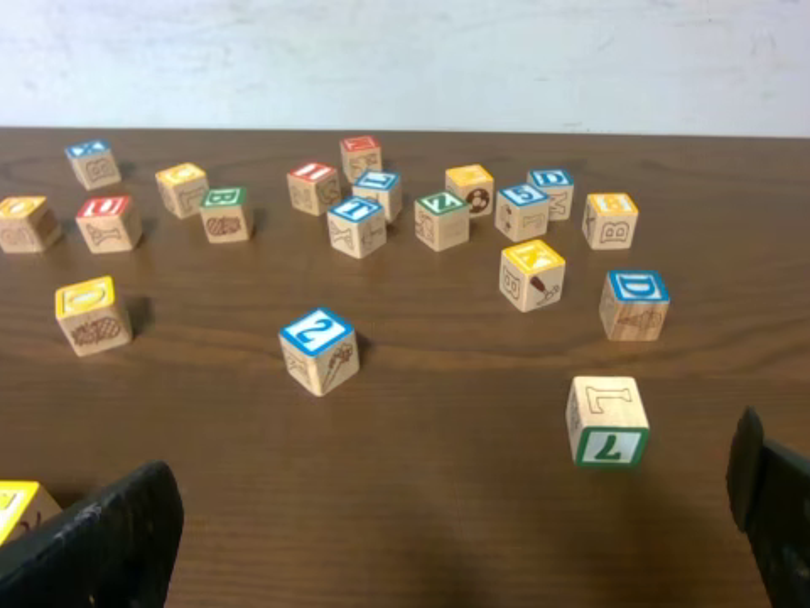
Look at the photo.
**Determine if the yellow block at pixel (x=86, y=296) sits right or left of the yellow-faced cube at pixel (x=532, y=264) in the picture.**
left

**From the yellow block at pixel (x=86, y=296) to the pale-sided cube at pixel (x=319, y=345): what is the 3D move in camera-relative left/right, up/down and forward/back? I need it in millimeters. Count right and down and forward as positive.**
(+141, +25, -31)

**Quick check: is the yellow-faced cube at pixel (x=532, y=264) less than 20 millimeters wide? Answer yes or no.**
No

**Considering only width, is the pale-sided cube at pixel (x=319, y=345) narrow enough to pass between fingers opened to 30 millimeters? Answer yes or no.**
No

